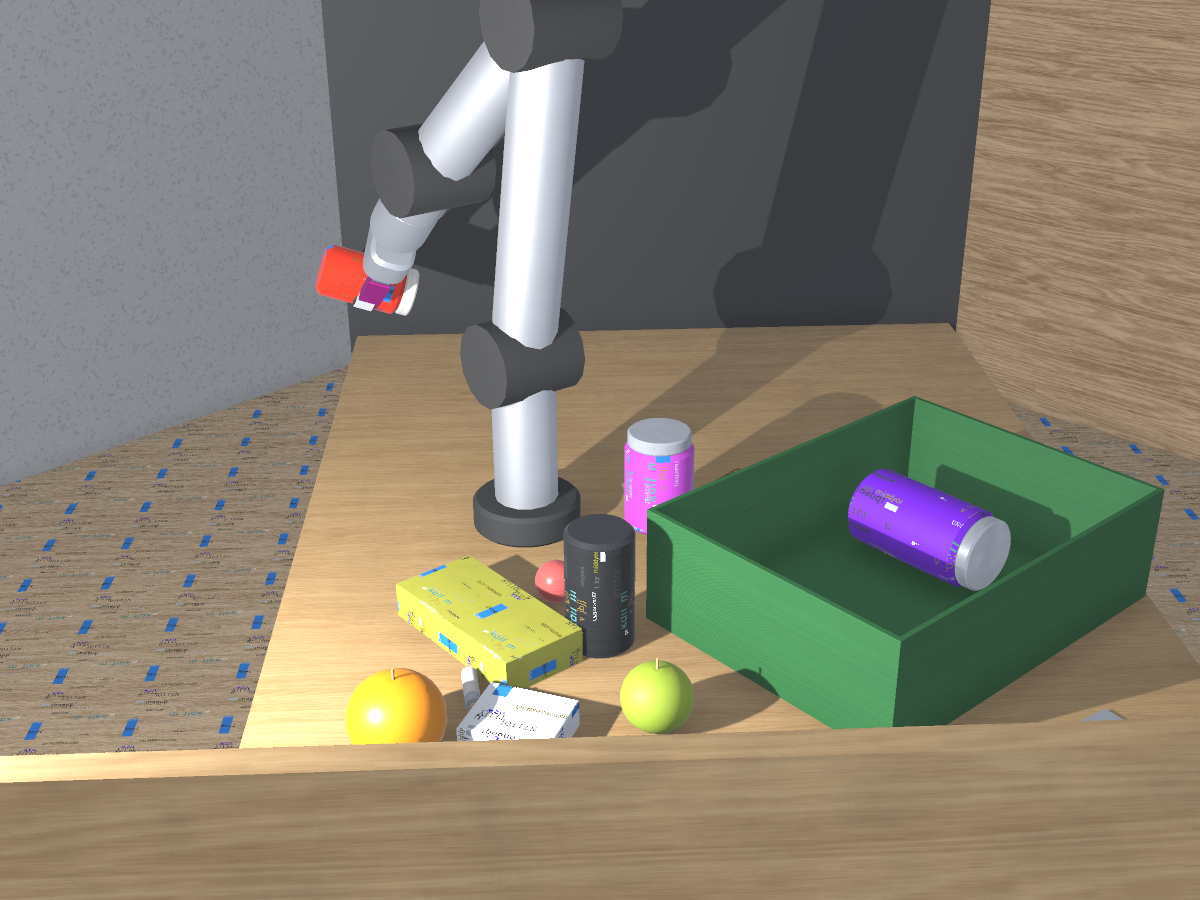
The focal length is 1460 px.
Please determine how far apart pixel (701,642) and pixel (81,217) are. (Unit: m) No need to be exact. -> Pixel (81,217) lies at a distance from pixel (701,642) of about 2.8 m.
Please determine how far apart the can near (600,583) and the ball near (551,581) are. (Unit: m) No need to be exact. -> The ball near (551,581) lies at a distance from the can near (600,583) of about 0.1 m.
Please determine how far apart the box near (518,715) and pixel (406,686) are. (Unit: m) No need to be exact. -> Pixel (406,686) lies at a distance from the box near (518,715) of about 0.1 m.
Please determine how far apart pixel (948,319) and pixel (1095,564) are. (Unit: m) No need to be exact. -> Pixel (1095,564) lies at a distance from pixel (948,319) of about 0.8 m.
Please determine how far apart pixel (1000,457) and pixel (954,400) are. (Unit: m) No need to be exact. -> Pixel (954,400) lies at a distance from pixel (1000,457) of about 0.4 m.
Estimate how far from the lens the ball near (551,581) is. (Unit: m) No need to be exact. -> The camera sees the ball near (551,581) at a depth of 1.4 m.
